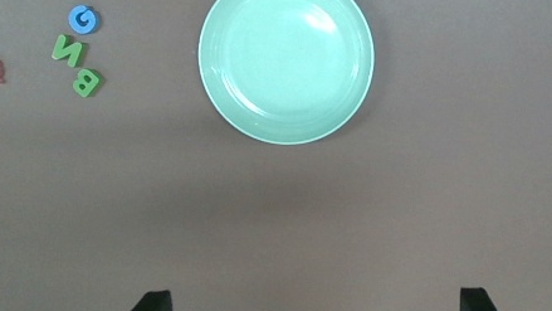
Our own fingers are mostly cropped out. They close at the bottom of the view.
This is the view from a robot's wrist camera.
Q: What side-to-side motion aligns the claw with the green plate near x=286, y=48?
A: Left by 58mm
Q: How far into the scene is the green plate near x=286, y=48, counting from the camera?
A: Approximately 567mm
